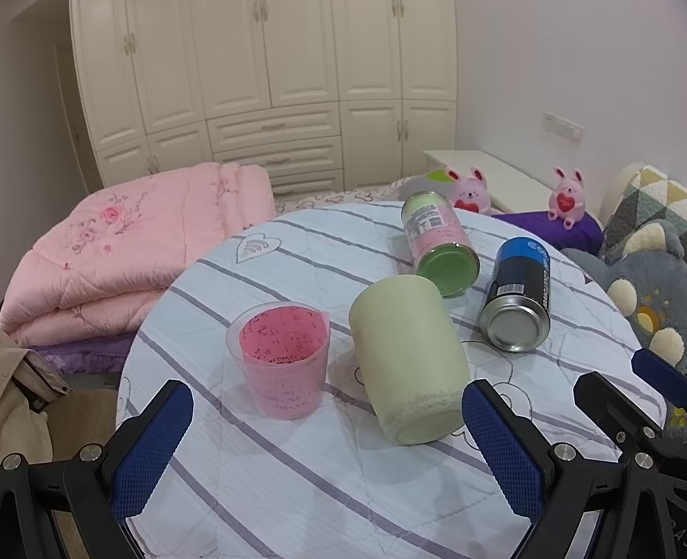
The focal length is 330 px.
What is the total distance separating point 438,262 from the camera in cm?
30.9

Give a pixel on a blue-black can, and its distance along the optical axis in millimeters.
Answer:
(517, 295), 239 millimeters

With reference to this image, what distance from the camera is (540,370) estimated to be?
245 mm

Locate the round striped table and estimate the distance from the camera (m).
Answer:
[310,496], 0.176 m

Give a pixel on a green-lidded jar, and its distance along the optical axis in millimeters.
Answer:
(438, 242), 307 millimeters

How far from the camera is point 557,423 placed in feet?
0.660

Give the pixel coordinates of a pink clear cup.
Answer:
(282, 358)

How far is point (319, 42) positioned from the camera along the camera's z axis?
1528 mm

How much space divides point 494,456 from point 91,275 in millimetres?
921

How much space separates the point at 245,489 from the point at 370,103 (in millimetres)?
2051

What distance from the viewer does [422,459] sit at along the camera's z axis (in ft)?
0.639

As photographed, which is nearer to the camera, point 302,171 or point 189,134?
point 189,134

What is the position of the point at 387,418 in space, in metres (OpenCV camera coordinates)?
(0.028, 0.085, 0.188)

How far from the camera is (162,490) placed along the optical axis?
16.7 cm

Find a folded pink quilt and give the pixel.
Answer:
(130,257)

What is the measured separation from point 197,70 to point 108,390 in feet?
5.712

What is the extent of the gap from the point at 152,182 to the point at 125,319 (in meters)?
0.789

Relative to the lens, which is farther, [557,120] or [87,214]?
[557,120]

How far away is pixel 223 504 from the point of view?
0.166 meters

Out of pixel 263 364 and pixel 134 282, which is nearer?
pixel 263 364

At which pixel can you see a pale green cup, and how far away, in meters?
[406, 358], 0.197 meters

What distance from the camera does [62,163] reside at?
2137 mm

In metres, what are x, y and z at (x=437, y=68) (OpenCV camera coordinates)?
(0.619, -1.348, 1.720)
